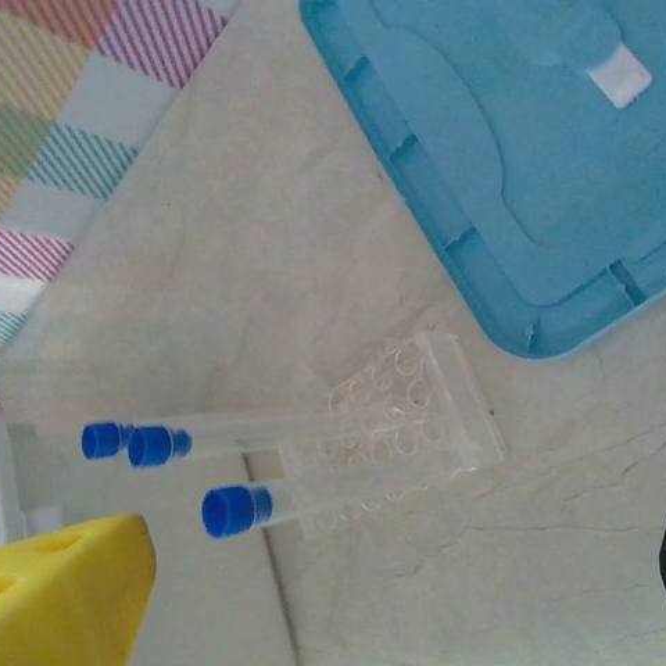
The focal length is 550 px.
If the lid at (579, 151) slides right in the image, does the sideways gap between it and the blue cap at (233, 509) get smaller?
No.
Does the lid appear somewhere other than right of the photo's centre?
No.
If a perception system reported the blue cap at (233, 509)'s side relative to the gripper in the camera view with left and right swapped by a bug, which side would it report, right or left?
Right.
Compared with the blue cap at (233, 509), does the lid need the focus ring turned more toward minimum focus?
No.
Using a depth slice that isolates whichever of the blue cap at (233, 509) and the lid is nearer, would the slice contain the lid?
No.
